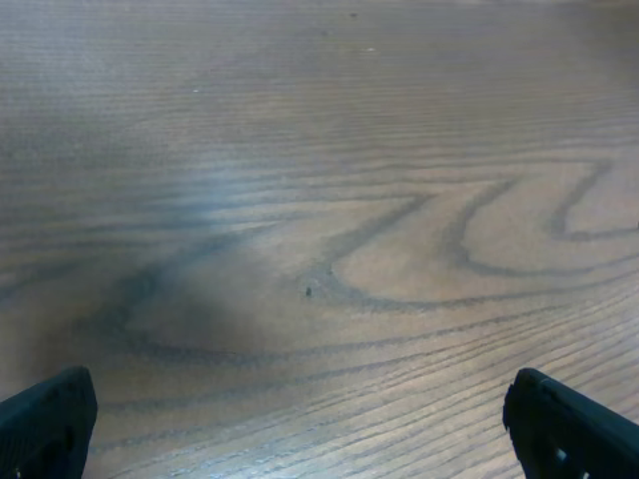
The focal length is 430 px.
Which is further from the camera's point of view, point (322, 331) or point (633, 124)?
point (633, 124)

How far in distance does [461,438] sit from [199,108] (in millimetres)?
241

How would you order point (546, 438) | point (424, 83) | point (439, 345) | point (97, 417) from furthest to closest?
point (424, 83) > point (439, 345) > point (97, 417) > point (546, 438)

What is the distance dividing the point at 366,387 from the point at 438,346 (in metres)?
0.05

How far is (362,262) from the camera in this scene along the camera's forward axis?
0.26m

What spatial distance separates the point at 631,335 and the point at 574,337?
0.05 metres

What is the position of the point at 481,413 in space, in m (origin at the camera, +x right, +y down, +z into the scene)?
(0.091, 0.098, 0.246)

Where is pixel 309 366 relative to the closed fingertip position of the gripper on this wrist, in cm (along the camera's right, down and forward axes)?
(0.0, 3.2, 12.8)

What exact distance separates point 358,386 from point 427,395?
1.62 inches

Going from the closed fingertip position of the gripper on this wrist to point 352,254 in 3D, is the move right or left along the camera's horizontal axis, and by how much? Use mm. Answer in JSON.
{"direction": "right", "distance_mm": 24}

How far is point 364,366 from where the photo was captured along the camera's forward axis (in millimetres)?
233

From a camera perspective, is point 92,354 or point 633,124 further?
point 633,124

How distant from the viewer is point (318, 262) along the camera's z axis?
0.812ft

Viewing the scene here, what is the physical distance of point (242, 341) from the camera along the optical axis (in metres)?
0.22

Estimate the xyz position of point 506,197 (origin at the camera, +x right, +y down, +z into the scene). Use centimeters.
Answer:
(13.5, -3.0, 31.8)

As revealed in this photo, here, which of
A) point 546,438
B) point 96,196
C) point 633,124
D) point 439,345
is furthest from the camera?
point 633,124

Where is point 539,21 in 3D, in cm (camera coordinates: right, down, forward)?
(21.3, -21.1, 42.6)

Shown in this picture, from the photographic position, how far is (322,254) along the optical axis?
0.25m

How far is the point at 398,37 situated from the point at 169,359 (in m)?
0.29

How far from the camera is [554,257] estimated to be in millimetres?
311

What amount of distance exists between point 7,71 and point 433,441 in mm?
305

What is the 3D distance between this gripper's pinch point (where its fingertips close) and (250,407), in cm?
12.3

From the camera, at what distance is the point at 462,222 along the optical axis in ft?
0.97

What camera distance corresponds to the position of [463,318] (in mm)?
266

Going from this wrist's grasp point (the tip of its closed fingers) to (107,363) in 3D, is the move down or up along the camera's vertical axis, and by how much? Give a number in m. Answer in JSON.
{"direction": "down", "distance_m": 0.023}

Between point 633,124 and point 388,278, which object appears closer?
point 388,278

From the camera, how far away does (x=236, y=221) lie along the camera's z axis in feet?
0.79
